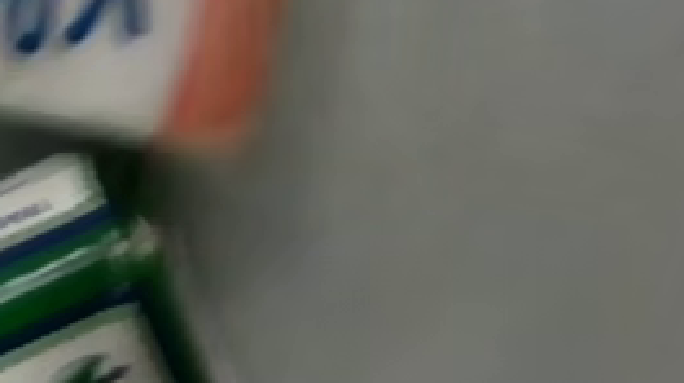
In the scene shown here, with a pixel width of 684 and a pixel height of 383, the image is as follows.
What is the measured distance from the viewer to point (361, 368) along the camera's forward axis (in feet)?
0.317

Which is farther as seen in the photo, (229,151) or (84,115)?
(229,151)

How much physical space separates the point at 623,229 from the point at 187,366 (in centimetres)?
5.5

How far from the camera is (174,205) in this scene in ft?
0.285

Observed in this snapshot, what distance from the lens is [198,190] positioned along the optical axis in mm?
87

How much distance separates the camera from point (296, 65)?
0.086 m

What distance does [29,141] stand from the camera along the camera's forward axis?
81mm

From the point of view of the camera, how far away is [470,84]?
91 mm

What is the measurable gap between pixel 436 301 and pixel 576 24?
0.032 metres

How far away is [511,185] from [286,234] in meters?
0.024

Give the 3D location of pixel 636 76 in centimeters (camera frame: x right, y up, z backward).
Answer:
(2.9, 1.2, -9.5)

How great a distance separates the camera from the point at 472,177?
9.4 centimetres

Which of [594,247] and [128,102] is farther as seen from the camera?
[594,247]

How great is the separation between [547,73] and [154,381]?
0.053 m

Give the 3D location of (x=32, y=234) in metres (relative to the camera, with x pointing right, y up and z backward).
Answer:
(-0.023, -0.003, -0.060)

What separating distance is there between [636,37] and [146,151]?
0.167ft

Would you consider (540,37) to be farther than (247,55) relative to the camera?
Yes

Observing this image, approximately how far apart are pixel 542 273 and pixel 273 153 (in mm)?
33

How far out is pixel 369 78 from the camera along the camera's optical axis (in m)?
0.088

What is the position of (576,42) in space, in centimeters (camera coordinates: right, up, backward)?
(2.3, 1.5, -9.2)

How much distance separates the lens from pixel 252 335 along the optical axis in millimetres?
93
